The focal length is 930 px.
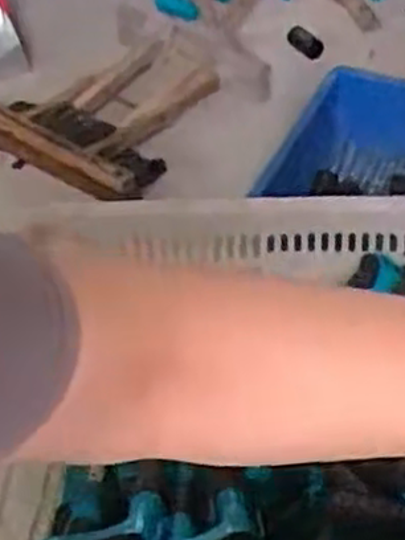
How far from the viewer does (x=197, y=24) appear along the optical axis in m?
1.648

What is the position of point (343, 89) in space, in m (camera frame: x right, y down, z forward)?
(0.196, -0.250, 1.291)

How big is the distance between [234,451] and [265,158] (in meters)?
1.030

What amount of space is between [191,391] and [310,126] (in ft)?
3.338

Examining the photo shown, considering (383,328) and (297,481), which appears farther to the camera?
(297,481)

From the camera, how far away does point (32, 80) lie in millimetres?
1513

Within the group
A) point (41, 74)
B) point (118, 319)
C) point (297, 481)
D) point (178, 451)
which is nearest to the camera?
point (118, 319)

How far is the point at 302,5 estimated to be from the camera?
5.129 feet

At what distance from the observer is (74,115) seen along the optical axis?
4.685 ft

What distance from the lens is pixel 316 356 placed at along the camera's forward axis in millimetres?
351

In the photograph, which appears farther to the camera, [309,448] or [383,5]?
[383,5]

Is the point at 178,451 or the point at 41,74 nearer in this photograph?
the point at 178,451

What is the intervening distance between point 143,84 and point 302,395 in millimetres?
1162

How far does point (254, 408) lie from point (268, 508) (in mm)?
539

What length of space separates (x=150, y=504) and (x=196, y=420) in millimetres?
548

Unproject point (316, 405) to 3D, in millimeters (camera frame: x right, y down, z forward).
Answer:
(45, 53, 359)

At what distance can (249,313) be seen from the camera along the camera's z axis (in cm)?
34.8

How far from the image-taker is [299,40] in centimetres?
155.4

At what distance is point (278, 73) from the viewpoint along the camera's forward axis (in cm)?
158.2

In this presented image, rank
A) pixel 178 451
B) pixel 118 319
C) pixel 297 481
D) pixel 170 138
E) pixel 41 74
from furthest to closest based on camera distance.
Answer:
pixel 41 74
pixel 170 138
pixel 297 481
pixel 178 451
pixel 118 319

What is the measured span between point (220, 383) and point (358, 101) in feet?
3.284

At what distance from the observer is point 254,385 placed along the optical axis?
0.355 meters

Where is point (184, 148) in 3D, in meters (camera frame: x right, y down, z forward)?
(-0.026, -0.180, 1.394)
